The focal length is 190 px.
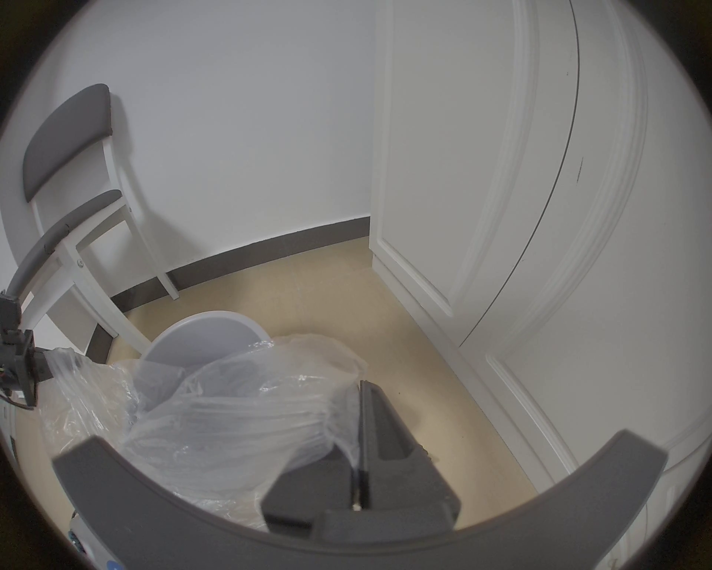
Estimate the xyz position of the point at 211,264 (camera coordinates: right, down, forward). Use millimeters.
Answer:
(-524, -74, 597)

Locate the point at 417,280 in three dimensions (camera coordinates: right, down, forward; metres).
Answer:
(0.140, -0.010, 0.422)

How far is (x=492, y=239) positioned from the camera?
22.1 cm

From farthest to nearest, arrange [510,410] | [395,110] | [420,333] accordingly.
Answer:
[420,333] → [395,110] → [510,410]

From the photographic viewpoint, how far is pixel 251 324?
215mm

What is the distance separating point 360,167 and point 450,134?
47.2cm

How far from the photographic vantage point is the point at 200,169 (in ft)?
1.331

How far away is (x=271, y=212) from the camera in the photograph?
59.7 centimetres

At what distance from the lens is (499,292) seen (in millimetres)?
232

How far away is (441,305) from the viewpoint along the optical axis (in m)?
0.366

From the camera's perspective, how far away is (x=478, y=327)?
285mm

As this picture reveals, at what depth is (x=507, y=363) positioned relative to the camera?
0.241m

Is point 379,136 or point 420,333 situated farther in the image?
point 420,333

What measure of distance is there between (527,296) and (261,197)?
698mm

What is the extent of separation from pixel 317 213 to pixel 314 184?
0.108 m

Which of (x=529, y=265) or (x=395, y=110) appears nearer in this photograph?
(x=529, y=265)

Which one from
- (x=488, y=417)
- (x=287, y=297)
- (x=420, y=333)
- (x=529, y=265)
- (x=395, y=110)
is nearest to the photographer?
(x=529, y=265)

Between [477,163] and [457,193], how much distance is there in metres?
0.057

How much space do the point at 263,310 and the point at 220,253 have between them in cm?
28.5

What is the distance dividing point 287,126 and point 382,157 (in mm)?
317

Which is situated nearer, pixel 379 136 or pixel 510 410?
pixel 510 410

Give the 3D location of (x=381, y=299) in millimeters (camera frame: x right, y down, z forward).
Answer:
(77, 42, 570)

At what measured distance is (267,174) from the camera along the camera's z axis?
1.683 feet
